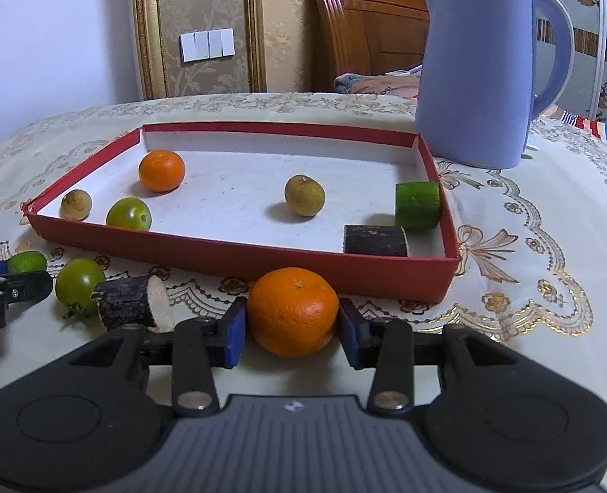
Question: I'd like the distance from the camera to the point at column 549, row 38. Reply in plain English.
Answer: Measured from the camera, the point at column 549, row 38 is 83.8 in away.

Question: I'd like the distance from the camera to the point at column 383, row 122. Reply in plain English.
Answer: Measured from the camera, the point at column 383, row 122 is 17.5 in away.

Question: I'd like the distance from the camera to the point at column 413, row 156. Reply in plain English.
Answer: Measured from the camera, the point at column 413, row 156 is 12.2 in away.

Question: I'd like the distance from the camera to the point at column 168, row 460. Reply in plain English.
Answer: Measured from the camera, the point at column 168, row 460 is 1.6 in away.

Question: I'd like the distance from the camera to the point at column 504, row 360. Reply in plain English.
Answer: Measured from the camera, the point at column 504, row 360 is 2.7 in away.

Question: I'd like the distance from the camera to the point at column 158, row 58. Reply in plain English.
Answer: Measured from the camera, the point at column 158, row 58 is 30.7 in away.

